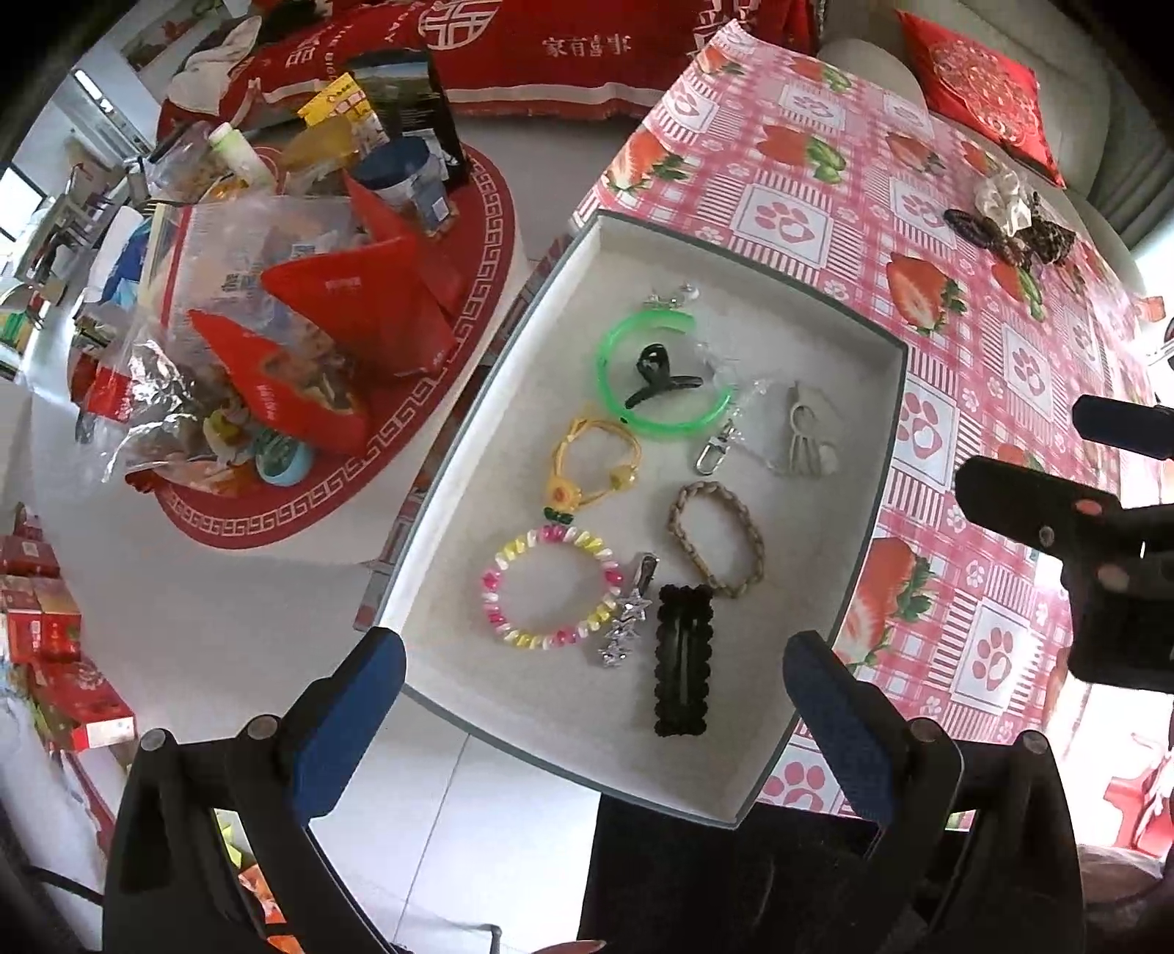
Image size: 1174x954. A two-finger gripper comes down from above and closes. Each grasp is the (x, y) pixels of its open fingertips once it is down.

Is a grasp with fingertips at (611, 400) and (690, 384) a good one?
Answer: No

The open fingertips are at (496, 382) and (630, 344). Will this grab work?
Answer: No

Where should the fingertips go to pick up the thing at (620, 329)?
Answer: [[632, 310], [674, 451]]

